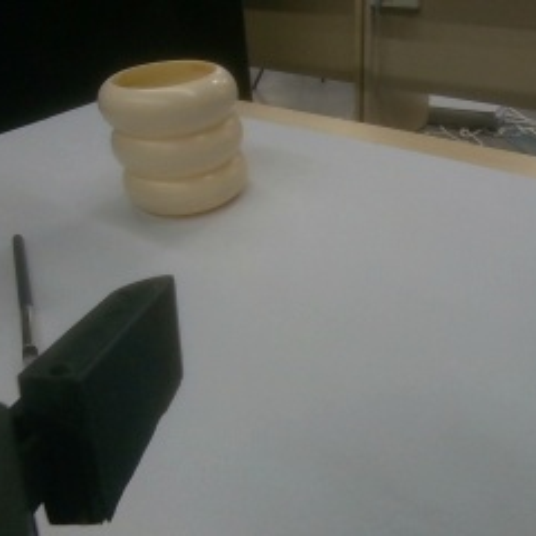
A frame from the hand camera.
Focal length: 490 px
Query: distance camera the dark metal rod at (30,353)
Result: ~26.2 centimetres
